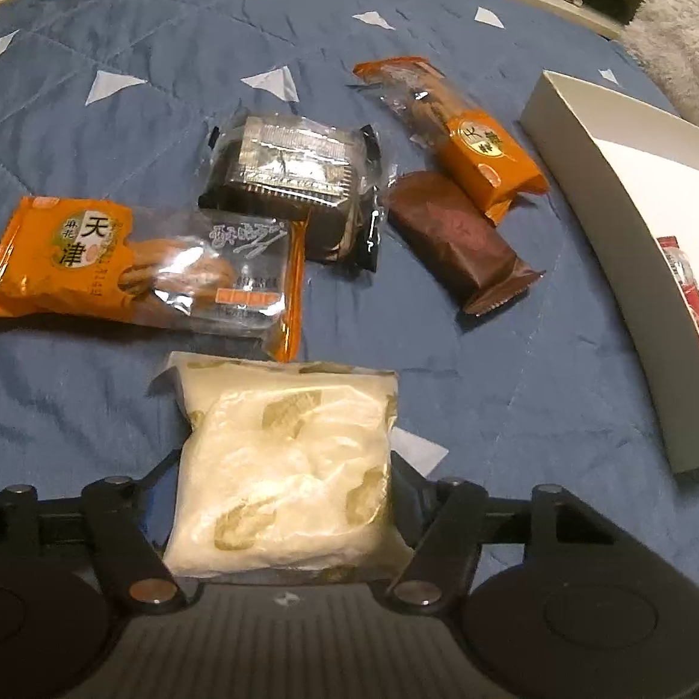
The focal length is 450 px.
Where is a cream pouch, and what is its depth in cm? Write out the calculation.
Location: (286, 458)
Edges: (284, 570), (298, 364)
Apparent span = √((298 - 284)² + (570 - 364)²) = 206 px
Actual span ≈ 6.4 cm
Distance from the camera = focal length · actual span / apparent span = 450 · 6.4 / 206 = 14.0 cm
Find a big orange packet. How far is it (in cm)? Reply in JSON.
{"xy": [105, 266], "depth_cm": 14.7}
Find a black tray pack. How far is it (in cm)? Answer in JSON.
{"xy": [292, 175], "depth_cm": 17.6}
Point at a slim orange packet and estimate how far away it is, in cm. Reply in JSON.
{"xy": [467, 134], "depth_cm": 21.2}
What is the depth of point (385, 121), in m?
0.239
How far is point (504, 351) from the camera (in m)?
0.191
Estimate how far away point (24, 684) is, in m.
0.037
